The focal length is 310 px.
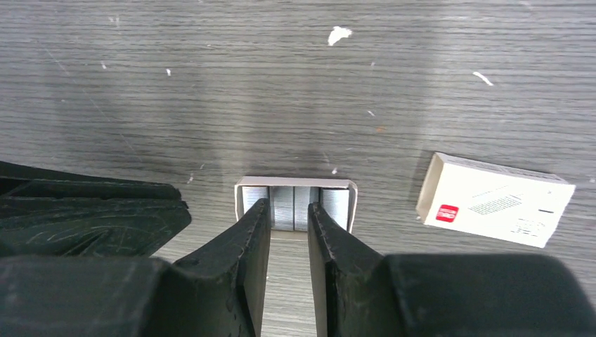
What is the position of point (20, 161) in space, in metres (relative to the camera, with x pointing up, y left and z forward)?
(0.006, 0.162, 0.178)

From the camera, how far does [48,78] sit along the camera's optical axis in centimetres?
15.7

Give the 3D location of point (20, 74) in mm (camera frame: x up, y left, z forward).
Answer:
(52, 145, 159)

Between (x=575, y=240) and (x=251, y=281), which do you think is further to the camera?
(x=575, y=240)

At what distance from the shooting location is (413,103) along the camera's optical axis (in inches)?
5.38

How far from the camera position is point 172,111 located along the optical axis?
15.4cm

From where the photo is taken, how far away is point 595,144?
0.13 m

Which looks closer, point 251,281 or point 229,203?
point 251,281

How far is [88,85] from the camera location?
0.15m

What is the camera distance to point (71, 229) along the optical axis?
11.2cm

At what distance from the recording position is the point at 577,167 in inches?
5.33

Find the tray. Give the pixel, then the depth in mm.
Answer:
(294, 181), 152 mm

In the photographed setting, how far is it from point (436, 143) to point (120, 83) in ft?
0.52

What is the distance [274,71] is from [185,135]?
0.06 meters

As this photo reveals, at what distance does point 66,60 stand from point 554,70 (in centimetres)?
22.6

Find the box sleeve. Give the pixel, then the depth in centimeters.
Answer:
(495, 200), 12.8 centimeters

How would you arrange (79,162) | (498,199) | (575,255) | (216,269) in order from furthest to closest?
1. (79,162)
2. (575,255)
3. (498,199)
4. (216,269)

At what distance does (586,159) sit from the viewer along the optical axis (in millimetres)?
134

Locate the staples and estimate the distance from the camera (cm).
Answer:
[334, 207], 14.8 cm

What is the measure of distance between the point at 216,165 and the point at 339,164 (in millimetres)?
64
